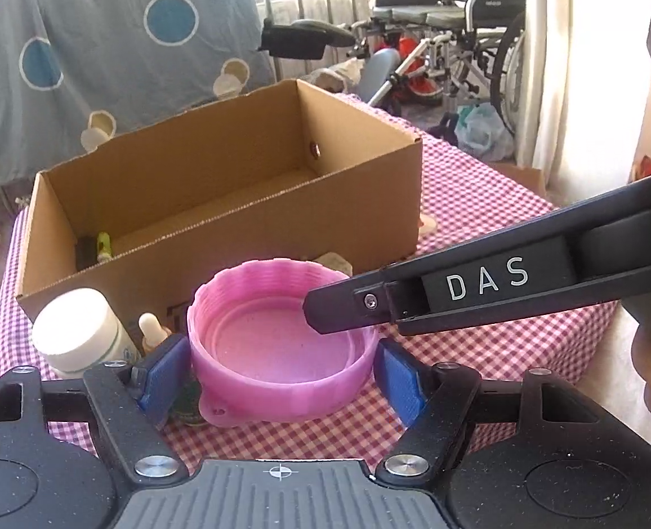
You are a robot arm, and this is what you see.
The pink ribbed bowl at 284,337 appears at a camera distance of 15.1 centimeters.
The extra depth of the spot at 231,36 over the white jar at 78,330 is 127.3 centimeters.
Compared with the spot at 536,345, the spot at 275,141 is farther from the lens by 18.1 centimeters.
The actual distance between the white jar at 78,330 and the spot at 275,141 is close to 33.5 centimeters.
Looking at the spot at 301,486 and the spot at 322,439, the one further back is the spot at 322,439.
